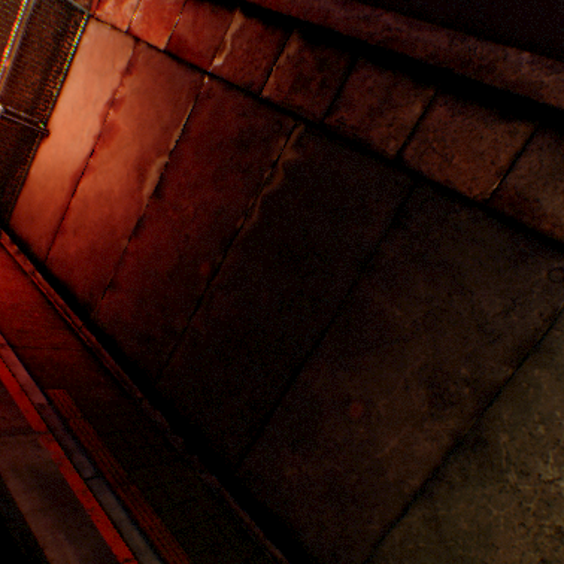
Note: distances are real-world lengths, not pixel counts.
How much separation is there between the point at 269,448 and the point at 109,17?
8.41 m

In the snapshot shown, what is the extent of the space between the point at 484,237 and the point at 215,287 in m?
3.71

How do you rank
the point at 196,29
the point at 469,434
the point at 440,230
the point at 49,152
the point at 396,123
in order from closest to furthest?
1. the point at 469,434
2. the point at 440,230
3. the point at 396,123
4. the point at 196,29
5. the point at 49,152

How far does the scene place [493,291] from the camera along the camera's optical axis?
5057mm

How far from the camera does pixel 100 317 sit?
27.8ft

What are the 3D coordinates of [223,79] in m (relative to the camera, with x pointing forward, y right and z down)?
(7.58, -0.91, -3.02)

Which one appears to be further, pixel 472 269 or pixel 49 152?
pixel 49 152

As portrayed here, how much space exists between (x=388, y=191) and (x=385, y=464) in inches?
127

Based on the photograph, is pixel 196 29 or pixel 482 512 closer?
pixel 482 512

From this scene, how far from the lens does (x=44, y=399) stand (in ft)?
20.5

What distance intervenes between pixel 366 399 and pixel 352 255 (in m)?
1.76

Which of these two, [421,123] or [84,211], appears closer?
[421,123]

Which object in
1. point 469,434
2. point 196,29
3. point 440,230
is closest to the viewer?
point 469,434

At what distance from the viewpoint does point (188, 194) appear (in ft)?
25.3

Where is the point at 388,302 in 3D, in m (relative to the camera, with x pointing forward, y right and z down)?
(5.65, 1.25, 0.26)

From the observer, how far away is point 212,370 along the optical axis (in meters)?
6.90

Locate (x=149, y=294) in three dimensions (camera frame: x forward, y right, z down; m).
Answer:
(7.85, -2.19, 0.24)

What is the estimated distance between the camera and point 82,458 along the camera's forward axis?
5615 millimetres

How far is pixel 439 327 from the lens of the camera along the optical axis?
5290 millimetres

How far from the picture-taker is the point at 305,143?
21.7ft

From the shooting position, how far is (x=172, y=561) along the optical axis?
4.89m

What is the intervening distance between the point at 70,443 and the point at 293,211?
13.6 ft

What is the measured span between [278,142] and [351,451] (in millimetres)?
4260
